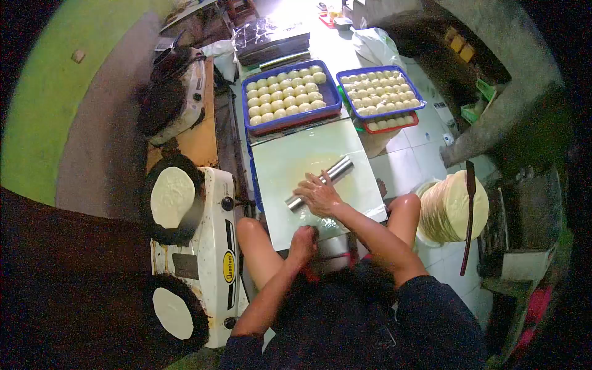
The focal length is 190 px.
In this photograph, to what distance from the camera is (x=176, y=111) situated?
0.713 metres

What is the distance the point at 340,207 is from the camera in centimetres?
49.2

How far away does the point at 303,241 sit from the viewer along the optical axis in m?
0.515

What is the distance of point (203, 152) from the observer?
77.4 cm

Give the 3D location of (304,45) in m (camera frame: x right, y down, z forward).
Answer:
(0.063, -0.654, 0.711)

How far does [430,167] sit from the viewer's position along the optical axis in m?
0.994

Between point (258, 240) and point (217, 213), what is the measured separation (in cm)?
16.5

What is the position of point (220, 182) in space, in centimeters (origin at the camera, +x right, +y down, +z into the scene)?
(-24.7, -0.9, 63.2)

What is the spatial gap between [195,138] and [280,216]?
556 mm

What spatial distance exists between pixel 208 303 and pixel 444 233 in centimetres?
84.4

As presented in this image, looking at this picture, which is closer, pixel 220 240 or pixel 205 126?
pixel 220 240

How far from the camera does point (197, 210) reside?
1.937ft

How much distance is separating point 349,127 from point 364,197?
26.6 cm

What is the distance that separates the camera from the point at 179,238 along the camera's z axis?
0.577 meters

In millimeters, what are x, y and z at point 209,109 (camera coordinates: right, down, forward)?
(-407, -384, 842)

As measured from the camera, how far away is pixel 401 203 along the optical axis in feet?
1.895

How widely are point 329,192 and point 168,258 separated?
63.2 centimetres

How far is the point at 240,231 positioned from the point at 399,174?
3.195 feet

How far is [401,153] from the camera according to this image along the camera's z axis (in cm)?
105.8
